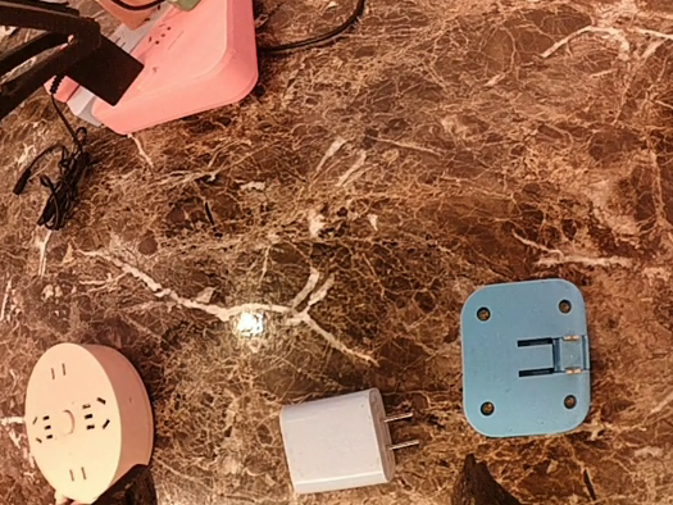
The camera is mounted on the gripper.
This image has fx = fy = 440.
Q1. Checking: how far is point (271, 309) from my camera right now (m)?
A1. about 0.226 m

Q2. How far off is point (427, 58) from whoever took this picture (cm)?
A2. about 23.3 cm

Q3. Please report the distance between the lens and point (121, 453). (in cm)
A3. about 20.3 cm

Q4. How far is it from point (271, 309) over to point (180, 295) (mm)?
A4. about 62 mm

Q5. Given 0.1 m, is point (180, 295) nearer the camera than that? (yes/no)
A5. no

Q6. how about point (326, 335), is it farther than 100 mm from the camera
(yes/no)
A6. yes

